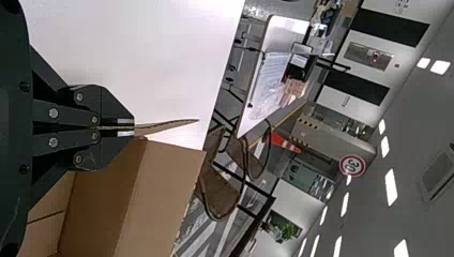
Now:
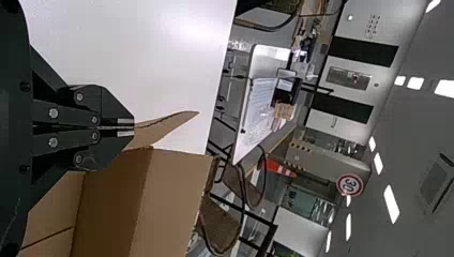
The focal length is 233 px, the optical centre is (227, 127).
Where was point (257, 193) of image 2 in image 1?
[259, 166]
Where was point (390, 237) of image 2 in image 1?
[386, 219]
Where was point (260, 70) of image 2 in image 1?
[274, 43]
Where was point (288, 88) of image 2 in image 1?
[302, 64]
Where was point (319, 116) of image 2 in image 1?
[331, 93]
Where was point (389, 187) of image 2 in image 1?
[391, 171]
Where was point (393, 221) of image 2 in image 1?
[389, 204]
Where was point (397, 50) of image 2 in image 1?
[427, 29]
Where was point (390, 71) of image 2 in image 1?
[414, 51]
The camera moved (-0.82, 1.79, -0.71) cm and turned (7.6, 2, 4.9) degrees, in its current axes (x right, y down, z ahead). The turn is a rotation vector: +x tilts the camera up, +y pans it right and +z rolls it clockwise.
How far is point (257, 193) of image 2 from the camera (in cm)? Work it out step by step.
Same point in image 1: (259, 166)
Lens distortion: small
With the camera's turn undone = (259, 166) rotated by (-7.6, -2, -4.9) degrees = (256, 196)
Parallax in y = 196 − 193 = 3 px, too small to triangulate
Depth ≈ 219.3 cm
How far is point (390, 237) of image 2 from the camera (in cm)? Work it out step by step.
Same point in image 1: (386, 219)
Lens distortion: small
With the camera's turn undone = (386, 219) rotated by (-7.6, -2, -4.9) degrees = (392, 240)
Parallax in y = 240 − 237 = 3 px, too small to triangulate
Depth ≈ 427.1 cm
